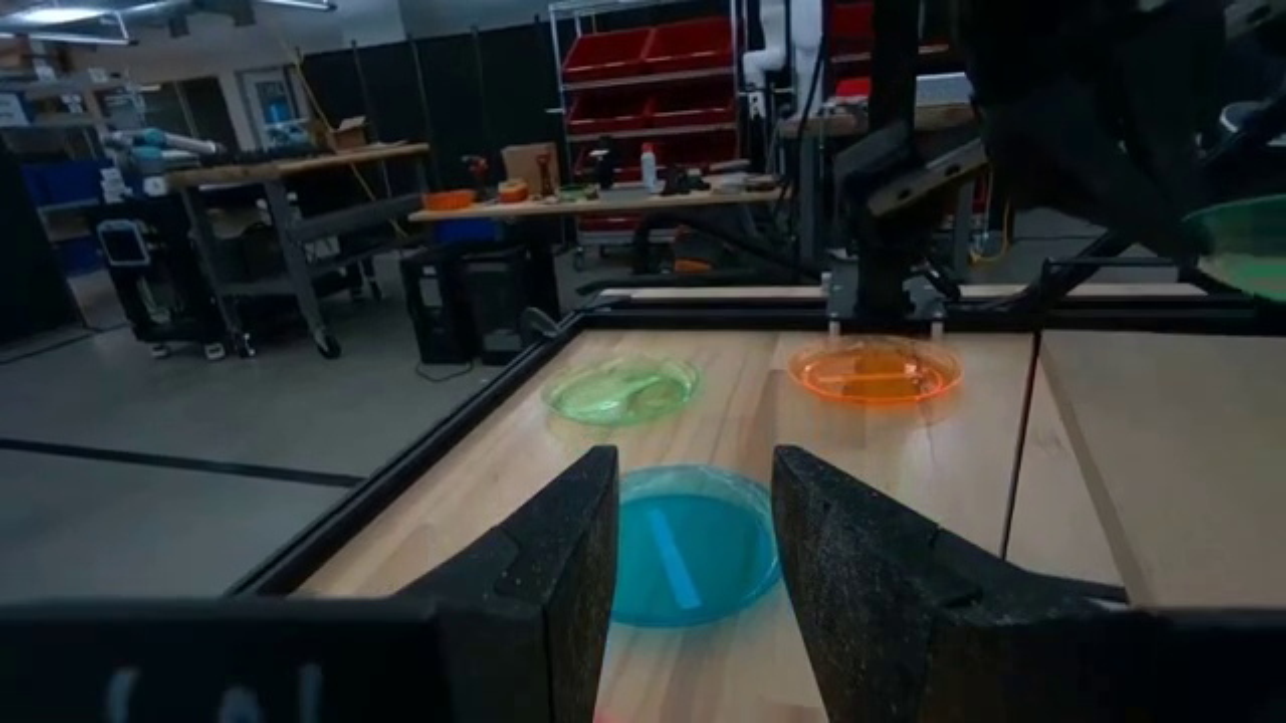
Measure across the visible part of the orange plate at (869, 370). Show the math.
True span ≈ 15.8 cm
Edges: (790, 370), (959, 370)
Apparent span = 959 - 790 = 169 px
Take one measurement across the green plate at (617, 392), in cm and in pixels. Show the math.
True span ≈ 15.1 cm
Edges: (546, 402), (697, 381)
Apparent span = sqrt((697 - 546)^2 + (402 - 381)^2) = 152 px
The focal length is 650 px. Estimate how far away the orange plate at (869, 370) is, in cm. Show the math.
Depth = focal length * true span / apparent span = 650 * 15.8 / 169 = 60.8 cm
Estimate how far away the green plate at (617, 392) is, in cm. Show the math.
Depth = focal length * true span / apparent span = 650 * 15.1 / 152 = 64.6 cm
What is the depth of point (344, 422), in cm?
285.2
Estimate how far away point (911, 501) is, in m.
0.43
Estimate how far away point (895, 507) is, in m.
0.08
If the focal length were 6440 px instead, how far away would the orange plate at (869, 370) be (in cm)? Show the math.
Depth = focal length * true span / apparent span = 6440 * 15.8 / 169 = 602.1 cm
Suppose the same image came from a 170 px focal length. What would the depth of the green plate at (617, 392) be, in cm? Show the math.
Depth = focal length * true span / apparent span = 170 * 15.1 / 152 = 16.9 cm
